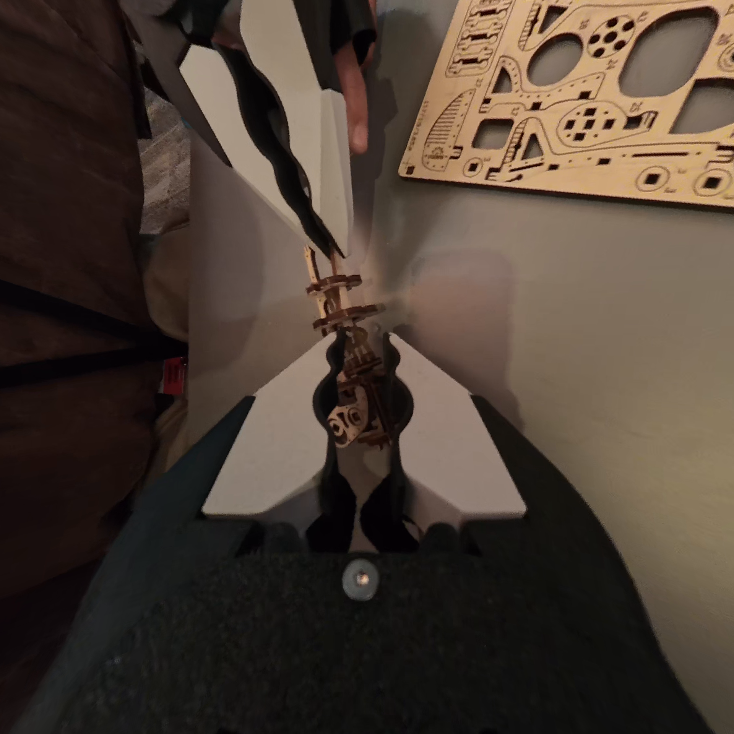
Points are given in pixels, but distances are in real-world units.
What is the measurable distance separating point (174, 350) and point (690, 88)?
41.6cm

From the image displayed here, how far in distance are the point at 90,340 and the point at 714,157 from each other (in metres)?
0.417

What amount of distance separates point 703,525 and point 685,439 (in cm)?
3.0

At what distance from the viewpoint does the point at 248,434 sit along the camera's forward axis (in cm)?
8.2

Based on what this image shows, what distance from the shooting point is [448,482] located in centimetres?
6.9

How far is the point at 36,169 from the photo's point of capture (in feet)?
0.838

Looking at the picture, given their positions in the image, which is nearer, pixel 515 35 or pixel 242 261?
pixel 515 35

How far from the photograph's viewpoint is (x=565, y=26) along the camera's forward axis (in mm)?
133

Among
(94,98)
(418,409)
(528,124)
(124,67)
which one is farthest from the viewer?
(124,67)

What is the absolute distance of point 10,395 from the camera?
234mm

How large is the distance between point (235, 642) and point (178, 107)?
0.202 m

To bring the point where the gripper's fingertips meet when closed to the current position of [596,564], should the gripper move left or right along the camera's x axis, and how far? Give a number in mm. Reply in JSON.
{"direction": "right", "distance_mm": 42}

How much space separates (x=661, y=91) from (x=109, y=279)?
1.423 ft

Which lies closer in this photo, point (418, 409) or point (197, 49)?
point (418, 409)

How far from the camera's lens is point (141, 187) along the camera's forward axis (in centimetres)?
35.8

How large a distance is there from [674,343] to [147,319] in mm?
462

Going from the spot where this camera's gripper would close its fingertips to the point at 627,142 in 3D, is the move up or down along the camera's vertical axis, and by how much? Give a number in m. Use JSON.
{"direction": "up", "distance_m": 0.073}

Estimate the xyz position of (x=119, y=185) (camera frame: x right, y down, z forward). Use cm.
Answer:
(-25.7, -18.8, 31.9)

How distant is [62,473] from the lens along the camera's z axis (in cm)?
26.0

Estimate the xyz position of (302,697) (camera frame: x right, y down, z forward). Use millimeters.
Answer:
(-8, 41, 39)

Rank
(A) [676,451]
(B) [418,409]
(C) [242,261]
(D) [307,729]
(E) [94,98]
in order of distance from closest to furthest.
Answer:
(D) [307,729]
(B) [418,409]
(A) [676,451]
(C) [242,261]
(E) [94,98]

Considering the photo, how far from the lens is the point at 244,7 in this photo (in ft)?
0.372

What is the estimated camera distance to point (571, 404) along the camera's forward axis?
5.26 inches

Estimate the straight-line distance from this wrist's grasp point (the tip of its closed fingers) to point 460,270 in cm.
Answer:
6.1

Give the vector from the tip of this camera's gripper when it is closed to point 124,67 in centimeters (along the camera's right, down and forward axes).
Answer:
(-23.8, -27.9, 15.0)

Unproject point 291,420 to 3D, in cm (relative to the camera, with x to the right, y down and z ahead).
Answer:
(-2.1, 1.5, 8.6)
